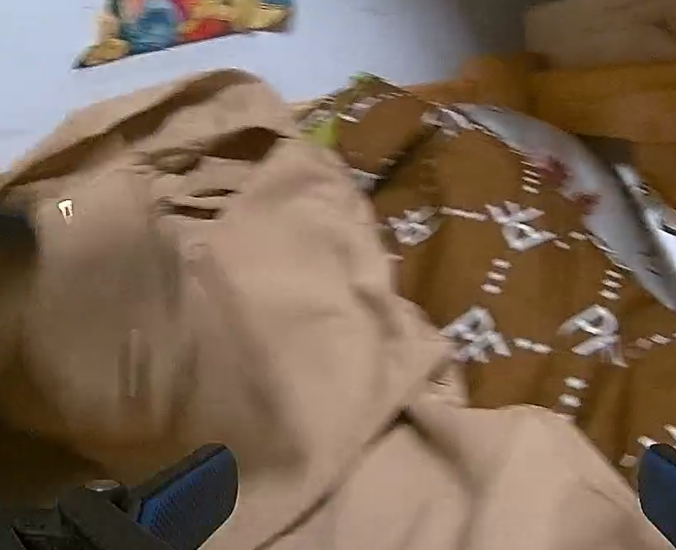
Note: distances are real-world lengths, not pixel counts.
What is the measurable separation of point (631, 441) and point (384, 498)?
0.103m

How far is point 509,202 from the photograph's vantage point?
35.4cm

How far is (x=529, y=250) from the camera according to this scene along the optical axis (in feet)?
1.087

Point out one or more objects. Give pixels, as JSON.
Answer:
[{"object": "large tan hooded jacket", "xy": [192, 307]}]

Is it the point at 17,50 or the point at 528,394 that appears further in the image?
the point at 17,50

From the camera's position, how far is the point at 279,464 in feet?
0.966

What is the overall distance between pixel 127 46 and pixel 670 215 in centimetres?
54.1

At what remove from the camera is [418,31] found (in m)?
0.635

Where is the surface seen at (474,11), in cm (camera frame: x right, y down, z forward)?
(14.1, -28.9, 63.5)

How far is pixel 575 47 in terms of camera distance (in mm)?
505

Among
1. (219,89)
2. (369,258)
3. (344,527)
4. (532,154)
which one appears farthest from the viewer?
(219,89)

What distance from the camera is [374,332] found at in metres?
0.309

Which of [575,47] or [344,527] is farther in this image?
[575,47]

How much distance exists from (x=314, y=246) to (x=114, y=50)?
0.385 meters

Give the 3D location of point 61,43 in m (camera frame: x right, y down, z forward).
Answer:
(-0.303, -0.244, 0.596)

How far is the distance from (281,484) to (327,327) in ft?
0.291

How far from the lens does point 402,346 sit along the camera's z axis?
289 mm

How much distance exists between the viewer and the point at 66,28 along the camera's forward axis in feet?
1.946
